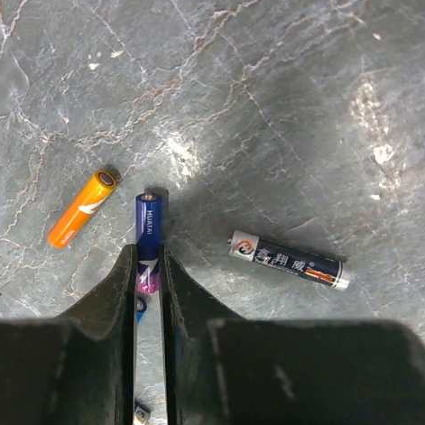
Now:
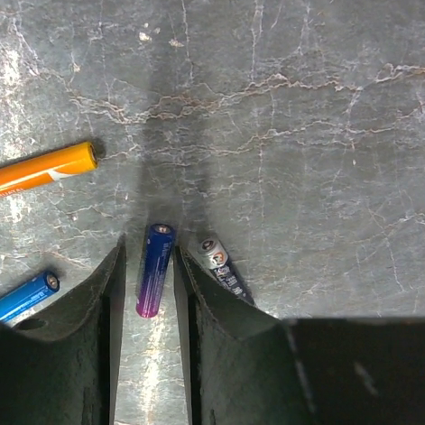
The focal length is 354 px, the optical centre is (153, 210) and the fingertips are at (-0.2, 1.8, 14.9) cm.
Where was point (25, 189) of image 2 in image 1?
[77, 230]
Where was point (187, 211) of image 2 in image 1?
[216, 192]
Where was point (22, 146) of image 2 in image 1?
[65, 198]
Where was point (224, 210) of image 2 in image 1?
[252, 174]
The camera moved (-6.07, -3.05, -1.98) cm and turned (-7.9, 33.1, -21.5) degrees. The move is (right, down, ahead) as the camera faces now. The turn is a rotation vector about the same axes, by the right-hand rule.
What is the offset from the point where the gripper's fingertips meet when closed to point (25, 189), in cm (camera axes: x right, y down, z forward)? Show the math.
Match in image 1: (77, 230)
Lens distortion: small
With the camera's turn undone = (77, 230) rotated by (7.9, -33.1, 21.5) degrees = (-192, 89)
Disparity in x = -192 - 25 = -217 px
Pixels from centre = -192 - 153 = -345 px
Depth = (focal length * move right - pixels from centre * move ahead) / disparity = (354 * (-6.07) - (-345) * (-1.98)) / (-217) = (-2148.78 - 683.1) / (-217) = -2831.88 / (-217) = 13.1 cm
Right of the camera = (x - centre x) * depth / focal length = (25 - 153) * 13.1 / 354 = -4.7 cm
Down from the camera = (y - centre y) * depth / focal length = (189 - 210) * 13.1 / 354 = -0.8 cm
Offset = (right, down, depth) - fingertips = (-4.7, -0.8, 13.1) - (-0.2, 1.8, 14.9) = (-4.5, -2.6, -1.8) cm
If I closed now, would that point be between the fingertips? no
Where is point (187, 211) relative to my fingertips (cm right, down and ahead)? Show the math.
Match in image 1: (216, 192)
Lens distortion: small
With the camera's turn undone = (216, 192) rotated by (7.9, -33.1, 21.5) degrees = (20, 125)
Disparity in x = 20 - 187 = -167 px
Pixels from centre = 20 - 153 = -133 px
Depth = (focal length * move right - pixels from centre * move ahead) / disparity = (354 * (-6.07) - (-133) * (-1.98)) / (-167) = (-2148.78 - 263.34) / (-167) = -2412.12 / (-167) = 14.4 cm
Right of the camera = (x - centre x) * depth / focal length = (187 - 153) * 14.4 / 354 = 1.4 cm
Down from the camera = (y - centre y) * depth / focal length = (211 - 210) * 14.4 / 354 = 0.0 cm
Offset = (right, down, depth) - fingertips = (1.4, 0.0, 14.4) - (-0.2, 1.8, 14.9) = (1.6, -1.8, -0.5) cm
If I closed now, would that point be between the fingertips? maybe
